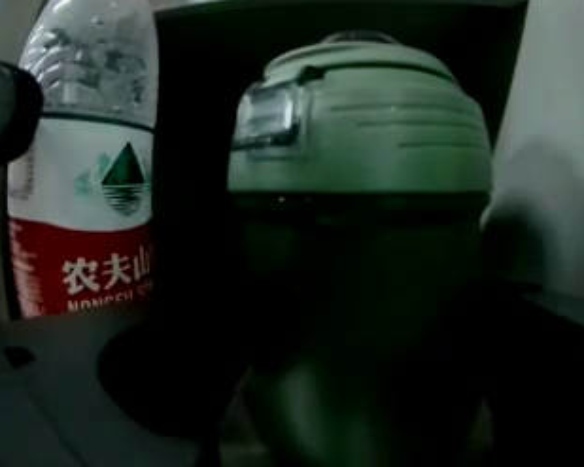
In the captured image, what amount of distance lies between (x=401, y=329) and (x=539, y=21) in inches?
5.62

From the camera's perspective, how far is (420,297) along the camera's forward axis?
0.08 meters

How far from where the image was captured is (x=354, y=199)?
7.2cm

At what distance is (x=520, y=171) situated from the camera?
115 millimetres

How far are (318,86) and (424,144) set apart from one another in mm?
34

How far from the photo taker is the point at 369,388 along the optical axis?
9.3 cm

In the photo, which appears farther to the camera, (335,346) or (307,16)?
(307,16)

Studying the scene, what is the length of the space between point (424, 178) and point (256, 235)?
56 millimetres

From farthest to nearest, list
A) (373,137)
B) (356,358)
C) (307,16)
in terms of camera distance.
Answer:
(307,16) → (356,358) → (373,137)

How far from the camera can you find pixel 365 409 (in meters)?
0.09

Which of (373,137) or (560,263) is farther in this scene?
(560,263)

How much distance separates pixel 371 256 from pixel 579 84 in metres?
0.10

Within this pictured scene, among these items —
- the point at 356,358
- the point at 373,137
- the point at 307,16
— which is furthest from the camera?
the point at 307,16

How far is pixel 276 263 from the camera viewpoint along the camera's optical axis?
0.300 feet

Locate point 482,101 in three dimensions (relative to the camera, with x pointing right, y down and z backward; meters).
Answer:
(0.122, -0.081, -0.142)

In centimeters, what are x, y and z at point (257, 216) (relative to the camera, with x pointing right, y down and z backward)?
(-1.1, -0.5, -9.2)

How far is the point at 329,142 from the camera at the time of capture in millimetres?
72

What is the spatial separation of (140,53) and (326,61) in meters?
0.08

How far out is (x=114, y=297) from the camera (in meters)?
0.11

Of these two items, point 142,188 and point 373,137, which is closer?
point 373,137

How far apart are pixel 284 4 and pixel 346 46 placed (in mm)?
64

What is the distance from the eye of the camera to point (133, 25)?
0.10m

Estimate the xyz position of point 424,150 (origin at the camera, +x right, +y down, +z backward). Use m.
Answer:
(0.035, -0.021, -0.069)
